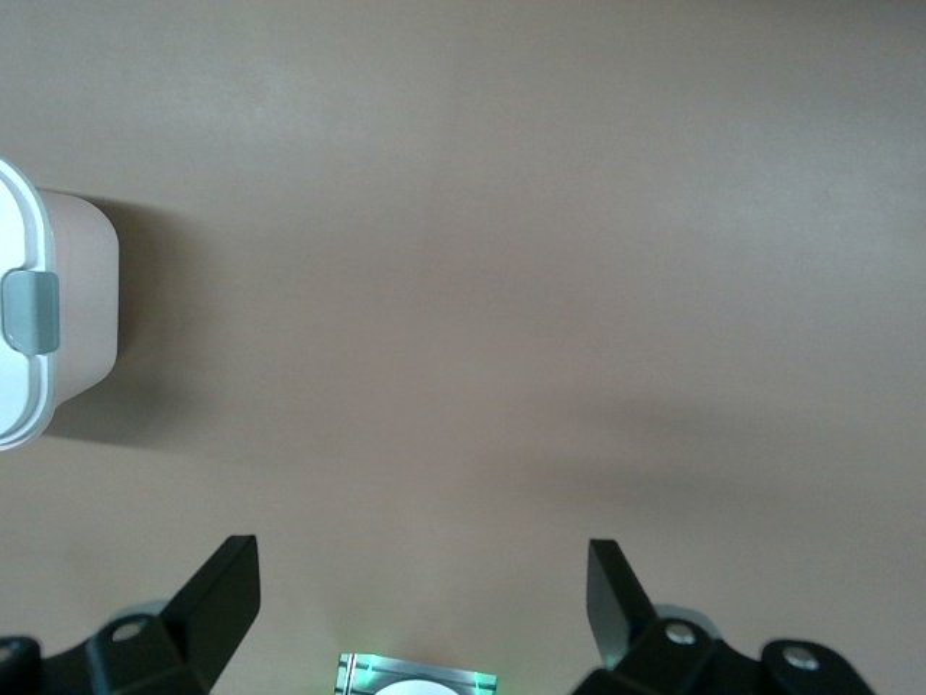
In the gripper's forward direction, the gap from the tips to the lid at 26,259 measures 28.1 centimetres.
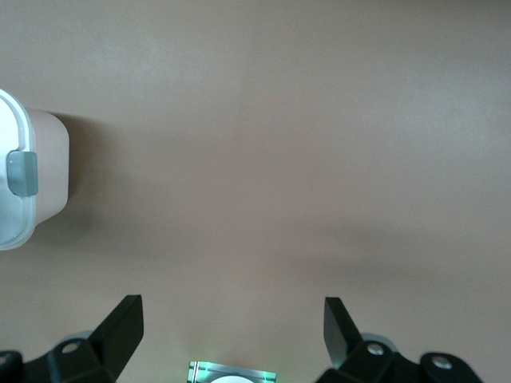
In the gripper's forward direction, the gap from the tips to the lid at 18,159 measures 27.6 centimetres.
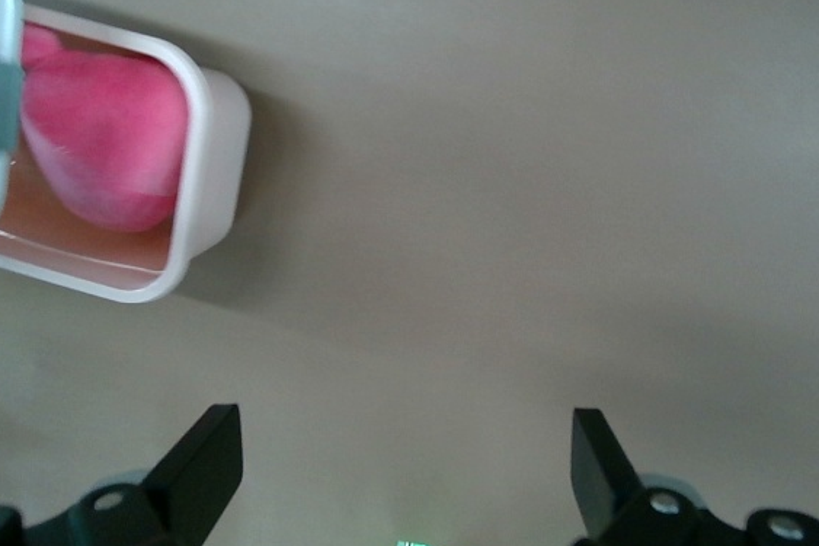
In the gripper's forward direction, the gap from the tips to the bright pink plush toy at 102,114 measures 33.1 centimetres.
